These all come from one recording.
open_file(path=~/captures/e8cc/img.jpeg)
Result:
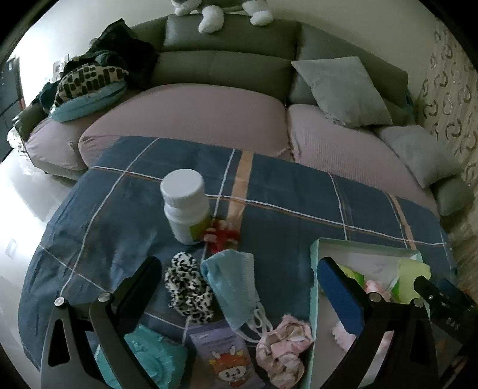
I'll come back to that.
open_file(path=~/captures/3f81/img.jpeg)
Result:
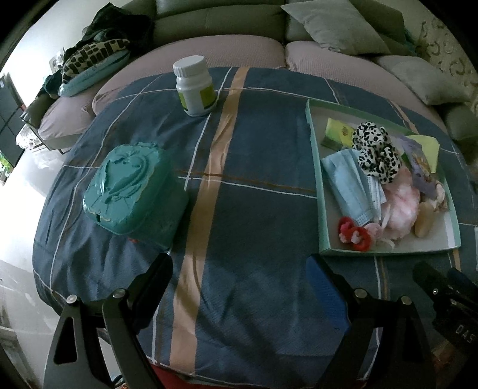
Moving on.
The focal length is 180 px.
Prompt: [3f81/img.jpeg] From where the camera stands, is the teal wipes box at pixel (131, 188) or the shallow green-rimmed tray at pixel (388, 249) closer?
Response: That's the teal wipes box.

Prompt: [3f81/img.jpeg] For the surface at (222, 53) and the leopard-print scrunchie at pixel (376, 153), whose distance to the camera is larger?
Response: The surface at (222, 53) is the more distant one.

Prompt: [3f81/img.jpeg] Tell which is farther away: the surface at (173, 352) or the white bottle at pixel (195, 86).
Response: The white bottle at pixel (195, 86).

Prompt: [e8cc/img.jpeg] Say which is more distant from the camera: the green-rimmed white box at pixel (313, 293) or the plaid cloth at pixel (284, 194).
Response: My answer is the plaid cloth.

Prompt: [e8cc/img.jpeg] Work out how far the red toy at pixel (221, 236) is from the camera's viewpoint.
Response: Roughly 23.9 cm.

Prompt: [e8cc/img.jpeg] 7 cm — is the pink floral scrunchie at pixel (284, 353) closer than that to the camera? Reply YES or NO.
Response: NO.

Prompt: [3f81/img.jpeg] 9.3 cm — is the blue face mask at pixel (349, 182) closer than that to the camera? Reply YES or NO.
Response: NO.

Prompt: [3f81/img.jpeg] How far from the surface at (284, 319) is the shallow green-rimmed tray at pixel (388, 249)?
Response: Somewhere around 13.4 cm.

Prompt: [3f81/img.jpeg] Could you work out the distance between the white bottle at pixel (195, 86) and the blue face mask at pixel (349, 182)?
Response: roughly 24.3 cm

